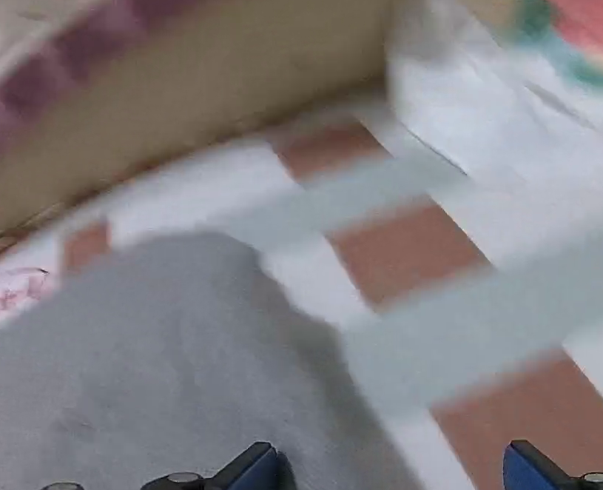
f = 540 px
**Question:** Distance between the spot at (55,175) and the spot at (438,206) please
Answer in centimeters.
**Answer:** Around 30.6 centimeters

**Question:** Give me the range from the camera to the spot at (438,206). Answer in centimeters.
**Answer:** Around 29.8 centimeters

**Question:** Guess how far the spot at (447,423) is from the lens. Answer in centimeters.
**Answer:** Around 19.2 centimeters

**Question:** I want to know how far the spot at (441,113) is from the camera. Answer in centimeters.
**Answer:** Around 37.4 centimeters

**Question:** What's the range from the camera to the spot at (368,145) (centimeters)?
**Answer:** Around 37.2 centimeters

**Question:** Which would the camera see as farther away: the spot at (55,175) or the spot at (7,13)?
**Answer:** The spot at (55,175)

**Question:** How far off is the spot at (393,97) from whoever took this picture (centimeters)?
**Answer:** Around 41.3 centimeters

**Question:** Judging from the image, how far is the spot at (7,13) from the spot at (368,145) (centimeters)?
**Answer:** Around 28.9 centimeters

